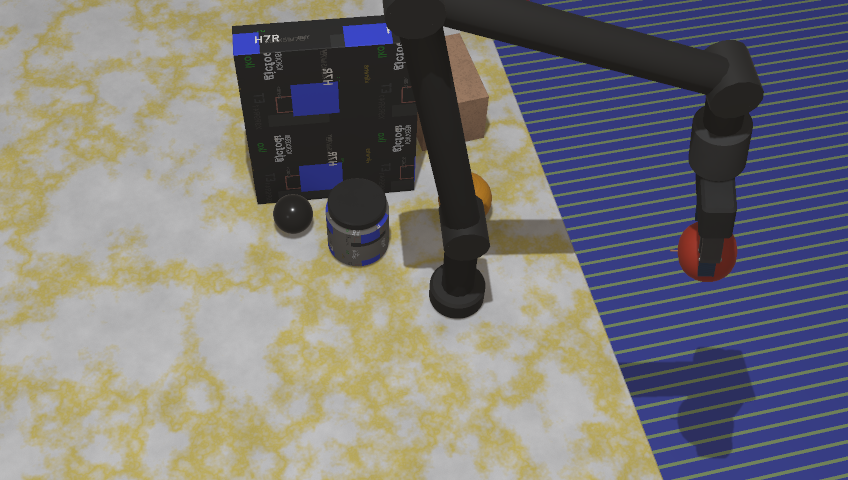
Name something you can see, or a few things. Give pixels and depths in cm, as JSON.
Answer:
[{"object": "box", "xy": [325, 106], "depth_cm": 138.1}]

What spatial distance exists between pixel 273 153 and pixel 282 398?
337 mm

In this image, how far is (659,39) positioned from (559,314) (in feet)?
1.56

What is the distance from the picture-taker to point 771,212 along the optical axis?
97.68 inches

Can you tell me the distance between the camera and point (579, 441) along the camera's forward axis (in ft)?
4.39

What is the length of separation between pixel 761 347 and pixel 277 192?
4.085 feet

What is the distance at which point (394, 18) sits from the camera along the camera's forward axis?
38.38 inches

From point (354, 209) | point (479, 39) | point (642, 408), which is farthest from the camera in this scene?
point (642, 408)

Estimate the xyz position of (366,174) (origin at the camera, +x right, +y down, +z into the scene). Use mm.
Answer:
(-83, -95, 1512)

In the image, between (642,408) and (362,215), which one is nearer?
(362,215)

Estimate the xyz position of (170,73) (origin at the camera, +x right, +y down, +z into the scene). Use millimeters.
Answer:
(-407, -267, 1678)

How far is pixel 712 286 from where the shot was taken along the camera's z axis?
2.36 meters

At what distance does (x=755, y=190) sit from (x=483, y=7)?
5.550ft

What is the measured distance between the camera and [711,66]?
111.3 centimetres

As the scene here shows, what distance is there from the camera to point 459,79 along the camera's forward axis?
5.124 ft

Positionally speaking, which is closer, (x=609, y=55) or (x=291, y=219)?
(x=609, y=55)

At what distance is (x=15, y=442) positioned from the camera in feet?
4.31

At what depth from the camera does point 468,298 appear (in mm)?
1414
